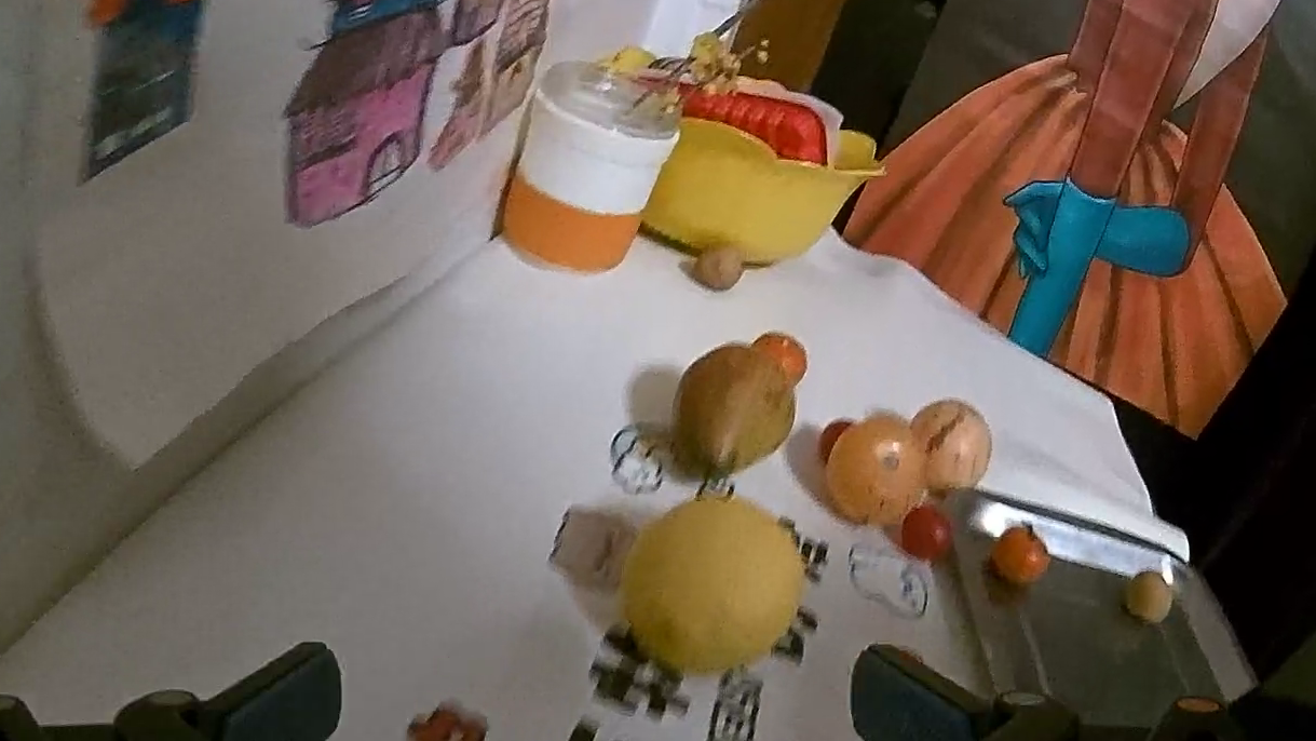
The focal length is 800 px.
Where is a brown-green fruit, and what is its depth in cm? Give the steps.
Pixel: (735, 406)
Endpoints: (697, 361), (762, 458)
Apparent size = sqrt((762 - 697)^2 + (458 - 361)^2) = 117 px
Actual size ≈ 4.8 cm
Depth = focal length * actual size / apparent size = 800 * 4.8 / 117 = 32.8 cm
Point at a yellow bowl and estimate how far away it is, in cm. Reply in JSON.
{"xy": [723, 187], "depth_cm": 47.2}
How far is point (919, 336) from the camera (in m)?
0.55
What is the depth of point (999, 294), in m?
0.87
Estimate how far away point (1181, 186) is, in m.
0.72
